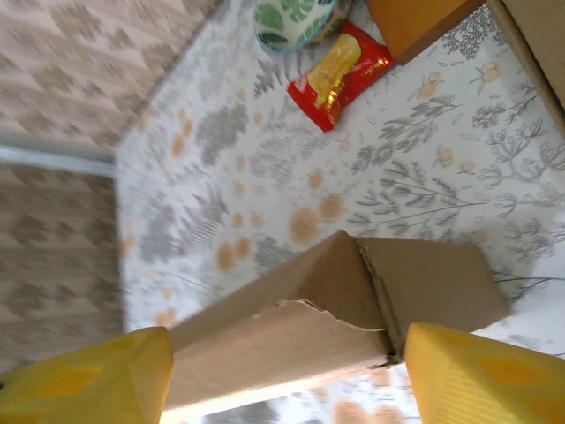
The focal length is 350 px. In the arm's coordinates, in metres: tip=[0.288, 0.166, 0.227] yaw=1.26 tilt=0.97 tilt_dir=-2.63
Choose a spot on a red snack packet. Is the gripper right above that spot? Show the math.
Red snack packet: at (356, 61)
Where the gripper would land: (512, 292)
Error right in the image ≈ -0.097 m
Error up in the image ≈ 0.207 m
Image right, in the arm's axes = (cos(yaw), sin(yaw)) = (cos(1.26), sin(1.26)) = (0.306, 0.952)
Image up, in the arm's axes = (-sin(yaw), cos(yaw)) = (-0.952, 0.306)
Move = error right × image right + error up × image up = -0.097 × (0.306, 0.952) + 0.207 × (-0.952, 0.306) = (-0.227, -0.029) m
Goal = tip + move = (0.288, 0.166) + (-0.227, -0.029) = (0.061, 0.137) m
Distance to move = √((-0.227)² + (-0.029)²) = 0.229 m
Lined up (within 0.02 m)? 0.229 ≥ 0.02, so no
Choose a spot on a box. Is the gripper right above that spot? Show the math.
Box: at (328, 317)
Where the gripper would land: (512, 292)
Error right in the image ≈ -0.018 m
Error up in the image ≈ 0.001 m
Image right, in the arm's axes = (cos(yaw), sin(yaw)) = (cos(1.26), sin(1.26)) = (0.306, 0.952)
Image up, in the arm's axes = (-sin(yaw), cos(yaw)) = (-0.952, 0.306)
Move = error right × image right + error up × image up = -0.018 × (0.306, 0.952) + 0.001 × (-0.952, 0.306) = (-0.006, -0.017) m
Goal = tip + move = (0.288, 0.166) + (-0.006, -0.017) = (0.282, 0.149) m
Distance to move = √((-0.006)² + (-0.017)²) = 0.018 m
Lined up (within 0.02 m)? 0.018 < 0.02, so yes
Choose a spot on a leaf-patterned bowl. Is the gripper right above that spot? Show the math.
Leaf-patterned bowl: at (287, 24)
Where the gripper would land: (512, 292)
Error right in the image ≈ -0.181 m
Error up in the image ≈ 0.293 m
Image right, in the arm's axes = (cos(yaw), sin(yaw)) = (cos(1.26), sin(1.26)) = (0.306, 0.952)
Image up, in the arm's axes = (-sin(yaw), cos(yaw)) = (-0.952, 0.306)
Move = error right × image right + error up × image up = -0.181 × (0.306, 0.952) + 0.293 × (-0.952, 0.306) = (-0.334, -0.083) m
Goal = tip + move = (0.288, 0.166) + (-0.334, -0.083) = (-0.046, 0.083) m
Distance to move = √((-0.334)² + (-0.083)²) = 0.344 m
Lined up (within 0.02 m)? 0.344 ≥ 0.02, so no
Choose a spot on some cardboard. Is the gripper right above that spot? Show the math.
Cardboard: at (410, 26)
Where the gripper would land: (512, 292)
Error right in the image ≈ -0.045 m
Error up in the image ≈ 0.218 m
Image right, in the arm's axes = (cos(yaw), sin(yaw)) = (cos(1.26), sin(1.26)) = (0.306, 0.952)
Image up, in the arm's axes = (-sin(yaw), cos(yaw)) = (-0.952, 0.306)
Move = error right × image right + error up × image up = -0.045 × (0.306, 0.952) + 0.218 × (-0.952, 0.306) = (-0.221, 0.024) m
Goal = tip + move = (0.288, 0.166) + (-0.221, 0.024) = (0.067, 0.190) m
Distance to move = √((-0.221)² + 0.024²) = 0.222 m
Lined up (within 0.02 m)? 0.222 ≥ 0.02, so no
